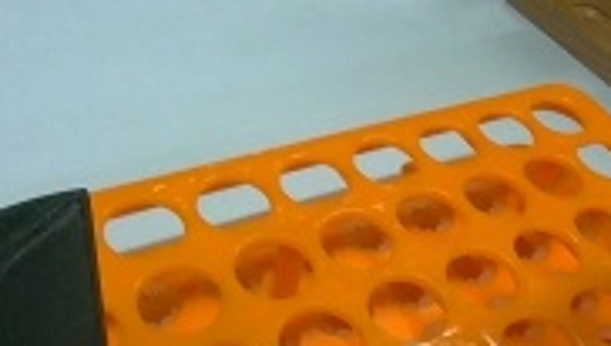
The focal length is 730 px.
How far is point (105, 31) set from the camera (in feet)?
1.051

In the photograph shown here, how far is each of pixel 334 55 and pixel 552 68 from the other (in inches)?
4.23

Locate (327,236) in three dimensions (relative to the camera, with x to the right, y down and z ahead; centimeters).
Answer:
(0.6, 1.6, 18.3)

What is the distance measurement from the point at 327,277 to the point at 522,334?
0.158 feet

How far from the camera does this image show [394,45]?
0.341 metres

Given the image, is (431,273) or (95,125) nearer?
(431,273)

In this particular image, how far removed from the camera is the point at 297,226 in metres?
0.181

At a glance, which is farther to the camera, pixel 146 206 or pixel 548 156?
pixel 548 156

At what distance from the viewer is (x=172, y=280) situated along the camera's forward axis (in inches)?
6.59

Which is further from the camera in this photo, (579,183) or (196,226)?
(579,183)

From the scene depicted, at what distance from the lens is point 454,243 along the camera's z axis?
18.2 cm

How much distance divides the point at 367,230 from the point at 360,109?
0.401ft

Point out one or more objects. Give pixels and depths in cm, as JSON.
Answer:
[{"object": "orange rack", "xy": [384, 344], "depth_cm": 15.7}]

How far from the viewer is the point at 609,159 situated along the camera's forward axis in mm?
228

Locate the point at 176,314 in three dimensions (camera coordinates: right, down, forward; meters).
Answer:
(-0.028, 0.032, 0.167)

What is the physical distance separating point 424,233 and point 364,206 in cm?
1.9

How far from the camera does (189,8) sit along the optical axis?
342mm

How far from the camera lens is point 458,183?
0.199m
